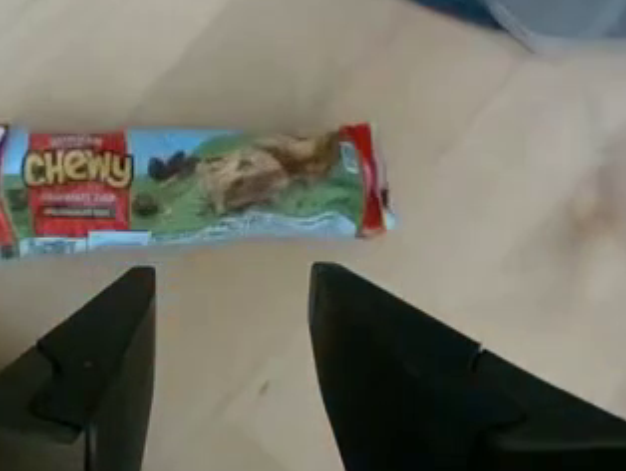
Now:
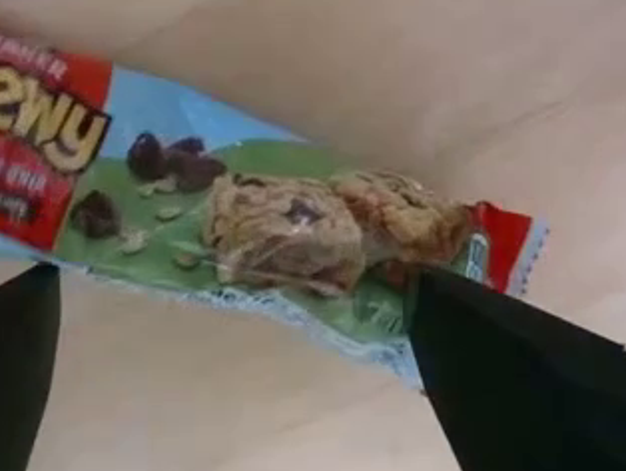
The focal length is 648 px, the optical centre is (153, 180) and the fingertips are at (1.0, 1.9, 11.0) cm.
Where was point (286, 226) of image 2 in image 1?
[241, 174]
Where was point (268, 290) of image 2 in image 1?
[245, 210]
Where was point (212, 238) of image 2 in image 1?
[207, 194]
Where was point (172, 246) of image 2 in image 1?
[188, 205]
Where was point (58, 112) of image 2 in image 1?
[107, 162]
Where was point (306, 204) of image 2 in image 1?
[246, 159]
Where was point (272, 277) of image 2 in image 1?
[245, 201]
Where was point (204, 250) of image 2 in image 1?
[205, 201]
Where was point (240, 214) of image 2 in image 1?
[216, 176]
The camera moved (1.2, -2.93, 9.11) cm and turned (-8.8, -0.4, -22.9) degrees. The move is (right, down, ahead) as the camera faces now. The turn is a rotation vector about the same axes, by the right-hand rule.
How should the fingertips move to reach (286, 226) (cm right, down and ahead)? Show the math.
Same point in image 1: (241, 174)
Lens distortion: small
With the camera's turn undone = (241, 174) rotated by (8.8, 0.4, 22.9) degrees = (261, 112)
Parallax in y = 112 - 226 = -114 px
Pixels from centre = 112 - 180 = -68 px
Depth = (focal length * move down - pixels from centre * move ahead) / parallax = (648 * (-2.93) - (-68) * 9.11) / (-114) = (-1898.64 - (-619.48)) / (-114) = -1279.16 / (-114) = 11.2 cm
Right of the camera = (x - centre x) * depth / focal length = (286 - 153) * 11.2 / 648 = 2.3 cm
Down from the camera = (y - centre y) * depth / focal length = (226 - 180) * 11.2 / 648 = 0.8 cm
Offset = (right, down, depth) - fingertips = (2.3, 0.8, 11.2) - (1.0, 1.9, 11.0) = (1.3, -1.1, 0.2) cm
Between the fingers? maybe
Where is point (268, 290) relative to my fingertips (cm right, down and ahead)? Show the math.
Same point in image 1: (245, 210)
Lens distortion: small
With the camera's turn undone = (245, 210) rotated by (8.8, 0.4, 22.9) degrees = (250, 147)
Parallax in y = 147 - 290 = -143 px
Pixels from centre = 147 - 180 = -33 px
Depth = (focal length * move down - pixels from centre * move ahead) / parallax = (648 * (-2.93) - (-33) * 9.11) / (-143) = (-1898.64 - (-300.63)) / (-143) = -1598.01 / (-143) = 11.2 cm
Right of the camera = (x - centre x) * depth / focal length = (268 - 153) * 11.2 / 648 = 2.0 cm
Down from the camera = (y - centre y) * depth / focal length = (290 - 180) * 11.2 / 648 = 1.9 cm
Offset = (right, down, depth) - fingertips = (2.0, 1.9, 11.2) - (1.0, 1.9, 11.0) = (1.0, 0.0, 0.2) cm
Between the fingers? yes
